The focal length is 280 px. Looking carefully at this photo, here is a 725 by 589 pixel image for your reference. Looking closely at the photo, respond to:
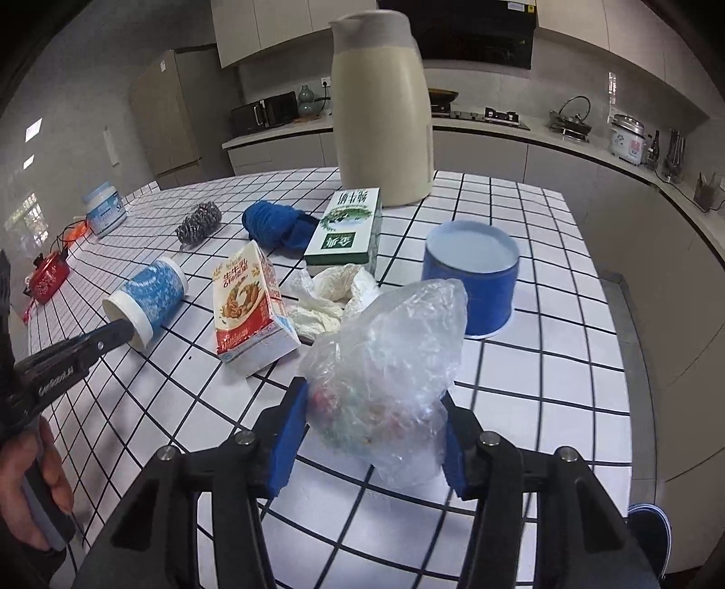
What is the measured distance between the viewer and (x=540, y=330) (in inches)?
7.07

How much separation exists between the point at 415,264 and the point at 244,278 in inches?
5.79

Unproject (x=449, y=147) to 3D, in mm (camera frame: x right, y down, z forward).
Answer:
(446, -868, 1231)

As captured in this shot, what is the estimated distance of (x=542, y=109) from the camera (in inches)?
46.17

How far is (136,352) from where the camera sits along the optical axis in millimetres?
211

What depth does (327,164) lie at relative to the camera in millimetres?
1568

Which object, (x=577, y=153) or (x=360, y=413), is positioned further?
(x=577, y=153)

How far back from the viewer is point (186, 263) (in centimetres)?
31.1

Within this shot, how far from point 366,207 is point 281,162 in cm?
178.1

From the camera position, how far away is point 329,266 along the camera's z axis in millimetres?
217

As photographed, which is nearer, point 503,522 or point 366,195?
point 503,522

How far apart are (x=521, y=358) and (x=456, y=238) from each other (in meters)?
0.09

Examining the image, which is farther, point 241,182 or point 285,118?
point 285,118

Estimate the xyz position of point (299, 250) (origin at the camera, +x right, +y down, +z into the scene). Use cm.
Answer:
(-6.9, -6.5, 28.4)

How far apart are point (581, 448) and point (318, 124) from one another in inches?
72.02

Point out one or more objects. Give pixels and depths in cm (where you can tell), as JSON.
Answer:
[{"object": "blue tub", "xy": [471, 281], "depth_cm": 15.9}, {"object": "white jar", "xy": [104, 209]}, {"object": "crumpled clear plastic bag", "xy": [385, 345]}, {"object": "steel scourer", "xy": [200, 222], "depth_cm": 32.9}, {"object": "cup", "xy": [150, 295], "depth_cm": 20.4}, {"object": "tall cream jug", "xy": [381, 104], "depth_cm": 24.0}]

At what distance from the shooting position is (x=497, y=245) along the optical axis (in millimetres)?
174

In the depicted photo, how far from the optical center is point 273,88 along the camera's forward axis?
167.1 cm
